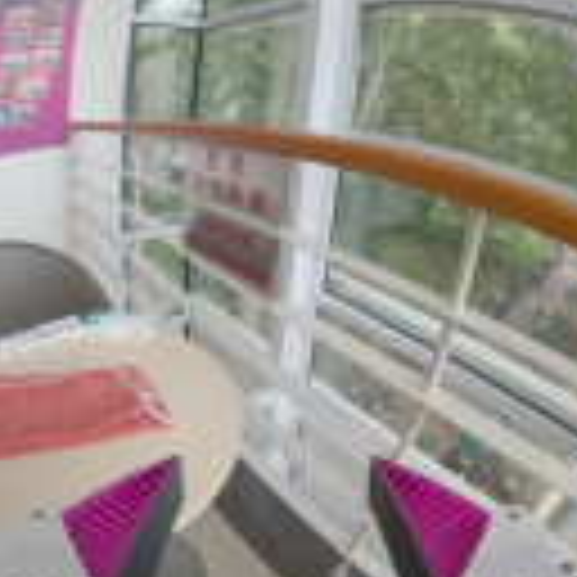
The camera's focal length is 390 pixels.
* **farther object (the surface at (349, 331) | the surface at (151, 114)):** the surface at (151, 114)
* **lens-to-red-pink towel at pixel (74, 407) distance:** 57.0 cm
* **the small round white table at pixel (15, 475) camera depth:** 43.2 cm
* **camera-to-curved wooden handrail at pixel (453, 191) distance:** 45.6 cm
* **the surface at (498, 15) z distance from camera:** 112.3 cm
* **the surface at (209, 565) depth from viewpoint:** 104.4 cm
